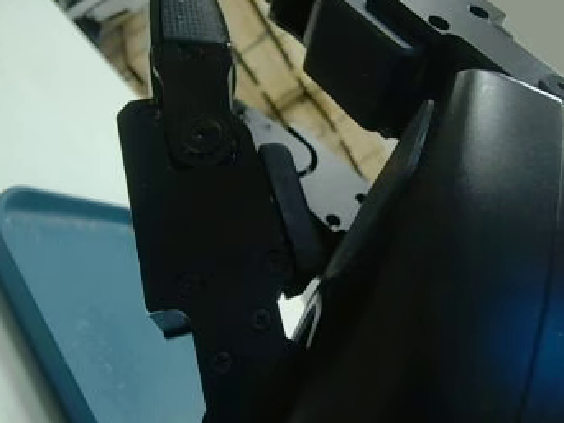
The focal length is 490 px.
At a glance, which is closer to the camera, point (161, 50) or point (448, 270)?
point (448, 270)

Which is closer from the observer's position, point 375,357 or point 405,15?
point 375,357

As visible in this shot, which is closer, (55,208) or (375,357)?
(375,357)

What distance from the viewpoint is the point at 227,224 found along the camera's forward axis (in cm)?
8.3

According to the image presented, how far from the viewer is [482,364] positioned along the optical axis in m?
0.058

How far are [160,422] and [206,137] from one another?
0.231 m

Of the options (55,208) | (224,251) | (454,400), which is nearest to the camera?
(454,400)

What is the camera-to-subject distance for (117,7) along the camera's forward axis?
3501 millimetres

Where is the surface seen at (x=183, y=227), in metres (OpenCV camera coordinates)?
(-0.016, 0.003, 0.082)

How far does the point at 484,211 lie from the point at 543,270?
0.033ft

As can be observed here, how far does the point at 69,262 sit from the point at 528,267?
26.4 centimetres

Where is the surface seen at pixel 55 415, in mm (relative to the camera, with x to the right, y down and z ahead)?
(-94, 85, 214)

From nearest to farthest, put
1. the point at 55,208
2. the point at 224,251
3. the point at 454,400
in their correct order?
1. the point at 454,400
2. the point at 224,251
3. the point at 55,208

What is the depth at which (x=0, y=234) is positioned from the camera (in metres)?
0.226

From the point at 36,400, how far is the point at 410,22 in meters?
0.205

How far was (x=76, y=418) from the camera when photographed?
0.704 feet

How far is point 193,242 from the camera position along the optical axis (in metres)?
0.081

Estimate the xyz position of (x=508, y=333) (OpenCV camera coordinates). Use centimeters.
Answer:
(2.7, 1.4, 5.9)

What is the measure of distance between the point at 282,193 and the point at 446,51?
40 millimetres

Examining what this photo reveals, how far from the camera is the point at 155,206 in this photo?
0.082 m

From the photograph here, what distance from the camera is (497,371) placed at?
2.27 inches

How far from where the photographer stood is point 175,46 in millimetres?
87
